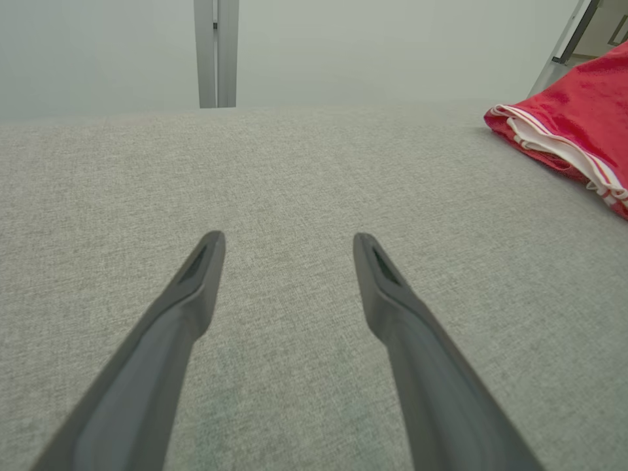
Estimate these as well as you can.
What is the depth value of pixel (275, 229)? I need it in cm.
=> Somewhere near 19.5 centimetres.
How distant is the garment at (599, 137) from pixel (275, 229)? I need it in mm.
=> roughly 365 millimetres
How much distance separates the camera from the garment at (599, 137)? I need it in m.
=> 0.344 metres from the camera.
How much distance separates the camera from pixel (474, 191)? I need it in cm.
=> I'd say 27.6 centimetres.
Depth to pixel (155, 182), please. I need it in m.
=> Pixel (155, 182) sits about 0.209 metres away.
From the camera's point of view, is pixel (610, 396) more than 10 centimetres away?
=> yes
